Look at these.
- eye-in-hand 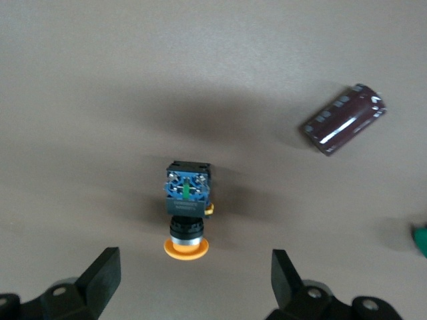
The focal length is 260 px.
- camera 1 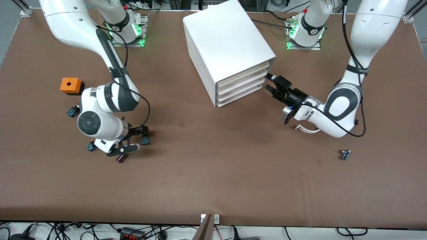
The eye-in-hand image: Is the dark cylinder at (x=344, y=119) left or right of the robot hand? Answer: Right
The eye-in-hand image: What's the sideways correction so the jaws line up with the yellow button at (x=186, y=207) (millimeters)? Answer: Left: 12 millimeters
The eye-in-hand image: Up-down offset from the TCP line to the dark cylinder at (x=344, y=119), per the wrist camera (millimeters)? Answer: Up: 87 millimeters
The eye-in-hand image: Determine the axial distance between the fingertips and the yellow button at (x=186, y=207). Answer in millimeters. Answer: About 47 millimeters
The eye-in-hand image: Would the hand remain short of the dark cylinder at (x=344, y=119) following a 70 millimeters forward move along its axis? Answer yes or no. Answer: No
